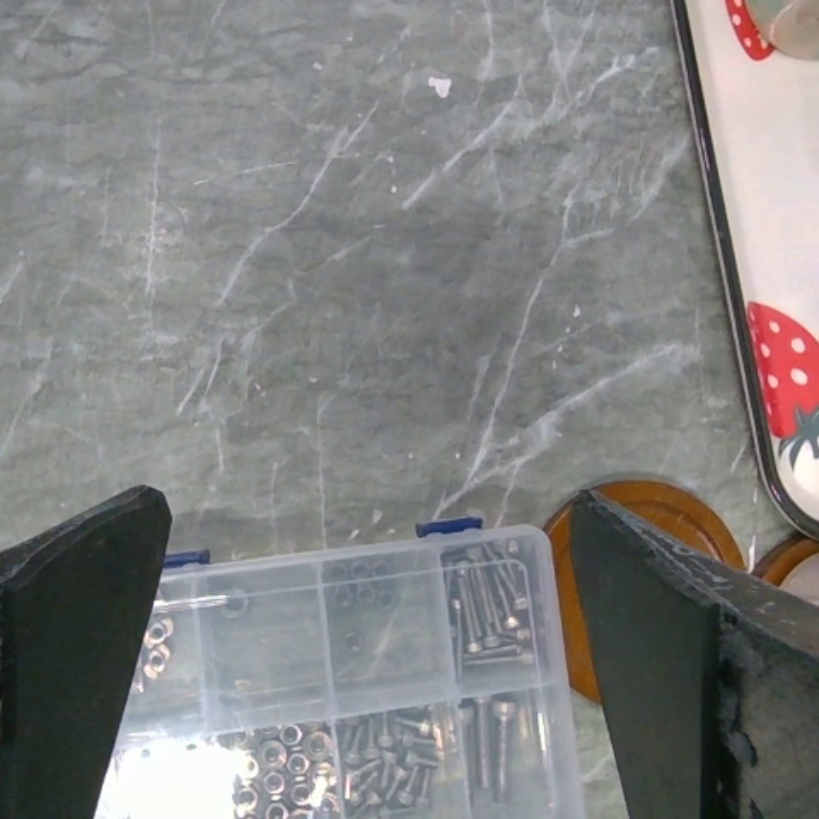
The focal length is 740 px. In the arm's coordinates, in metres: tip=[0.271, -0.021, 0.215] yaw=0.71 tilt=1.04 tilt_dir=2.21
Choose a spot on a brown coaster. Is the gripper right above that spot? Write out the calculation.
Brown coaster: pixel (669, 507)
Where the gripper would land: (325, 515)
Error right in the image ≈ 0.166 m
Error up in the image ≈ 0.006 m
Image right, in the arm's axes = (cos(yaw), sin(yaw)) = (cos(0.71), sin(0.71)) = (0.758, 0.652)
Image up, in the arm's axes = (-sin(yaw), cos(yaw)) = (-0.652, 0.758)
Move = error right × image right + error up × image up = 0.166 × (0.758, 0.652) + 0.006 × (-0.652, 0.758) = (0.122, 0.113) m
New position = tip + move = (0.271, -0.021) + (0.122, 0.113) = (0.393, 0.092) m
Length of the move = √(0.122² + 0.113²) = 0.166 m
Lined up (within 0.02 m)? 0.166 ≥ 0.02, so no
